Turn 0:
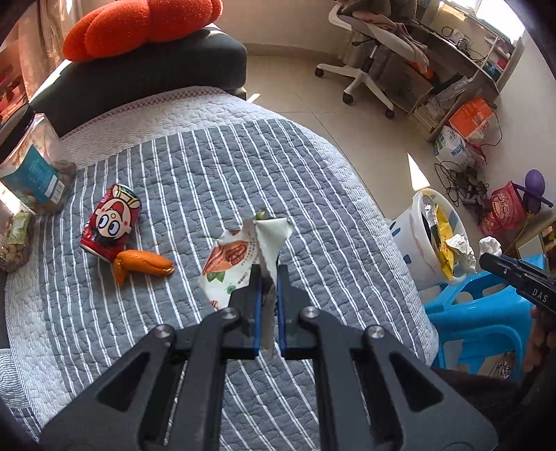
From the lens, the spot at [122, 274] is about 7.4 in away.
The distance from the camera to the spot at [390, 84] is 50.6 in.
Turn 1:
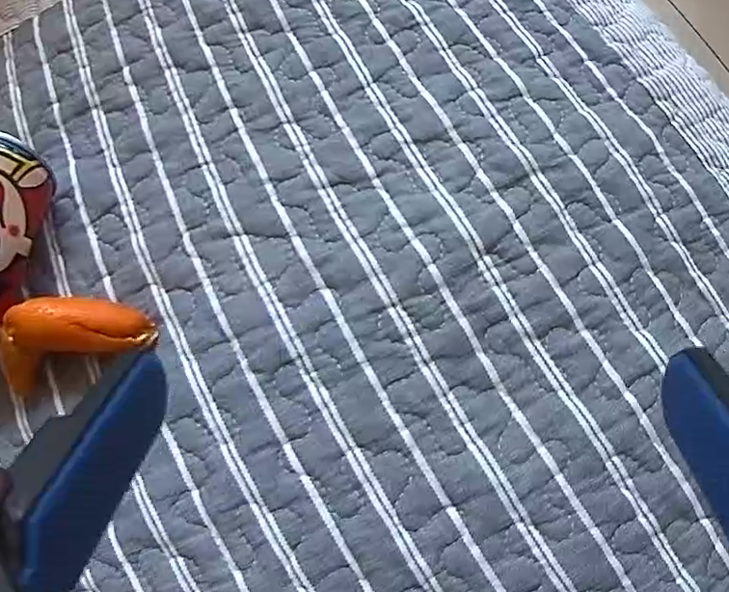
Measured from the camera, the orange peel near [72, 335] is 8.7 in away.
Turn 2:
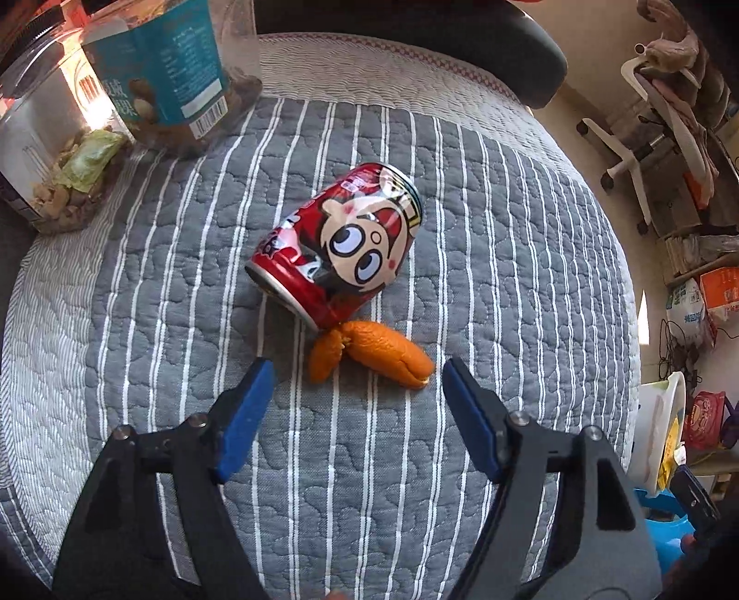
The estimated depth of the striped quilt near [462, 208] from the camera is 7.5 in.
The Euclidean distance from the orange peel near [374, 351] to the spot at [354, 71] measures 9.7 in.
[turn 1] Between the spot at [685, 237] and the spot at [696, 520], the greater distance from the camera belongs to the spot at [685, 237].
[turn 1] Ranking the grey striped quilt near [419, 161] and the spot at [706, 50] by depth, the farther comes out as the spot at [706, 50].
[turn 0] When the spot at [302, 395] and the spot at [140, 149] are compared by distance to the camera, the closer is the spot at [302, 395].
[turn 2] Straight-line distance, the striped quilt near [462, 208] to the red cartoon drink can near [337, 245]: 4.7 in.
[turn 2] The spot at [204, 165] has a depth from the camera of 6.3 in.
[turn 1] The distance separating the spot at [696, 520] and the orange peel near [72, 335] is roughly 10.5 in.
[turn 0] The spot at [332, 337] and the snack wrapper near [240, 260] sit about 3.1 in from each other.
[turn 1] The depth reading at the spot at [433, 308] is 9.5 in.
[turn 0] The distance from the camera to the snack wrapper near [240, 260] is 5.2 in.
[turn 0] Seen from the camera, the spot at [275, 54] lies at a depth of 47.4 in.
